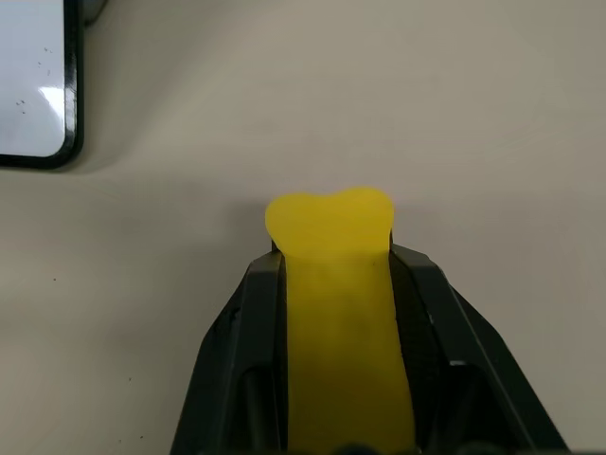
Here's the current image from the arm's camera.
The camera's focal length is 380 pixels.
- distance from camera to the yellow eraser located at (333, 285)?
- It's about 3.4in away.
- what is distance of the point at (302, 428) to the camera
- 2.9in.
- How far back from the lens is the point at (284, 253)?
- Its depth is about 3.6in.
